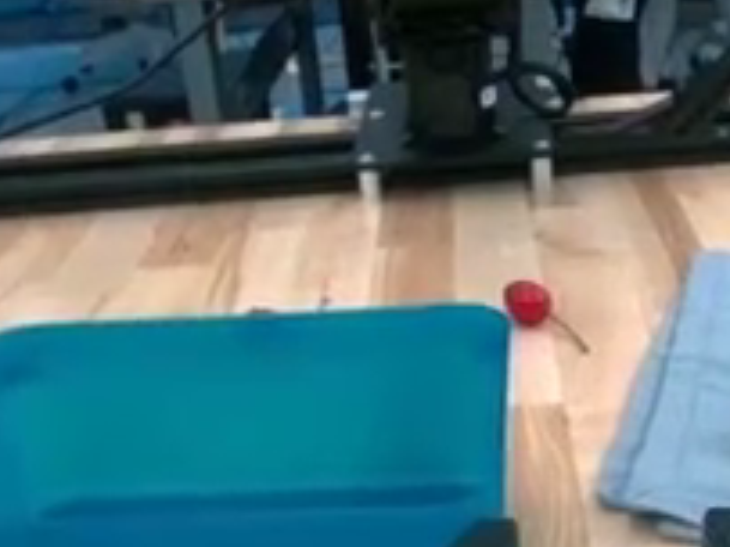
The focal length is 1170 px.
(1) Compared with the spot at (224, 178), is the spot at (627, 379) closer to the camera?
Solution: yes
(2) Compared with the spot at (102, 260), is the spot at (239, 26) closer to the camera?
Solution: no
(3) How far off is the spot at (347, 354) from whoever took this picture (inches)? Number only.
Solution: 16.1
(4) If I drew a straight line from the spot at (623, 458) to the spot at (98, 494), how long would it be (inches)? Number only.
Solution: 7.6
